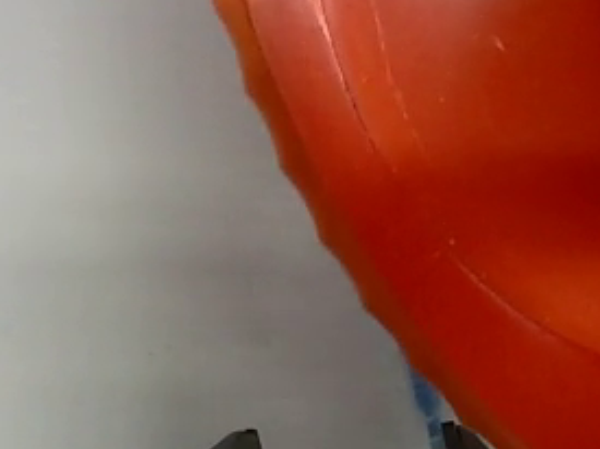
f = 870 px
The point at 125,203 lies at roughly 6.6in from the camera.
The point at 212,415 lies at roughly 6.7in from the camera.
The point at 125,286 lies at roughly 6.7in from the camera.
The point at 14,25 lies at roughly 6.5in from the camera.
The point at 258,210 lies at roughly 6.5in from the camera.
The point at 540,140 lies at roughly 6.0in from the camera.
